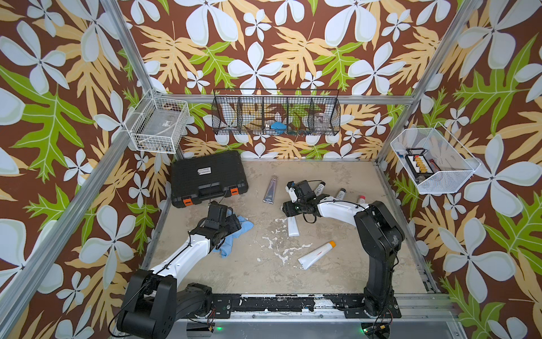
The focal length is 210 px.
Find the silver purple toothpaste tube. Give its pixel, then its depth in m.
(268, 198), 1.057 m
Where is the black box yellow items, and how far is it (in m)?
(421, 168), 0.824 m
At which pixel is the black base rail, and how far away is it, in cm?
(352, 305), 75.8 cm
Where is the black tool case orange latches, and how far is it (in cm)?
(201, 178), 107.0 cm
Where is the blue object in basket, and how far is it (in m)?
(280, 127), 0.967 m
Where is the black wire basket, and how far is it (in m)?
(257, 111), 1.004 m
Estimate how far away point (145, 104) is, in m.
0.87
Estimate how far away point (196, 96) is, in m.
0.95
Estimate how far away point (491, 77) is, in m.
0.62
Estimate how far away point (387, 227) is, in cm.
54.6
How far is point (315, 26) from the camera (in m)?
0.74
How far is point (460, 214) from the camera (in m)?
0.73
